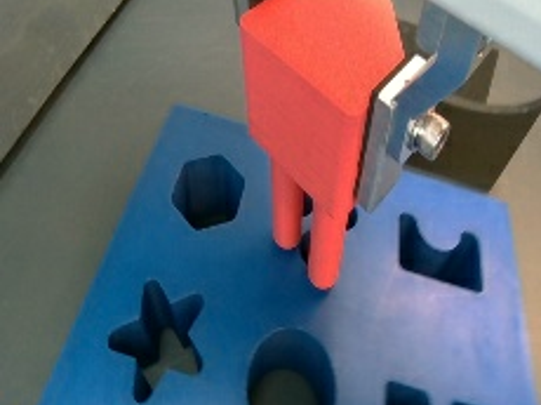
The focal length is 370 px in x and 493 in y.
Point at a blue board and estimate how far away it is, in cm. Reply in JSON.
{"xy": [412, 375], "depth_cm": 18.1}
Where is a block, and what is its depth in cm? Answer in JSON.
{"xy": [314, 55], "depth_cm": 12.1}
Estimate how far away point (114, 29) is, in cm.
35.0
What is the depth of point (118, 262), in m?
0.191
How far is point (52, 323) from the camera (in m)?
0.222
